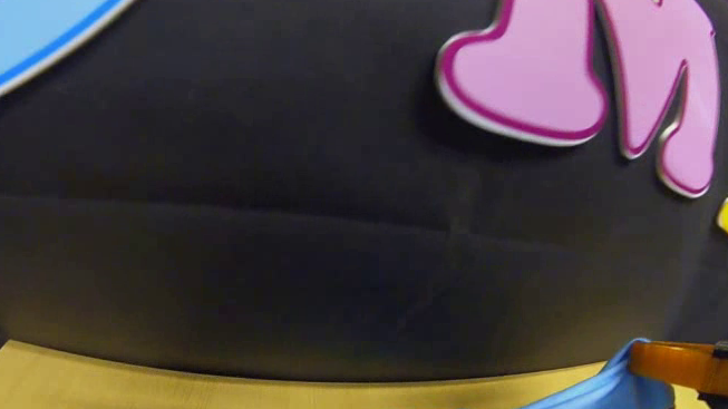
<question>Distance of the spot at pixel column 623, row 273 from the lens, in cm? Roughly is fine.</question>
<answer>26 centimeters.</answer>
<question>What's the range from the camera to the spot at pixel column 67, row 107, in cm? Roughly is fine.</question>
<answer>12 centimeters.</answer>
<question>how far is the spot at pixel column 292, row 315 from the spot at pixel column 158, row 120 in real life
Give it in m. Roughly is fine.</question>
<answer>0.17 meters.</answer>
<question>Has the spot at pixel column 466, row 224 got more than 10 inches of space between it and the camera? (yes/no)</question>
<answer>No.</answer>
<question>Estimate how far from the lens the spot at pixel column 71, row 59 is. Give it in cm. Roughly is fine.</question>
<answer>11 centimeters.</answer>
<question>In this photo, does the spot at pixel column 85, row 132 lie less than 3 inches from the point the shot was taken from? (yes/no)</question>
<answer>No.</answer>
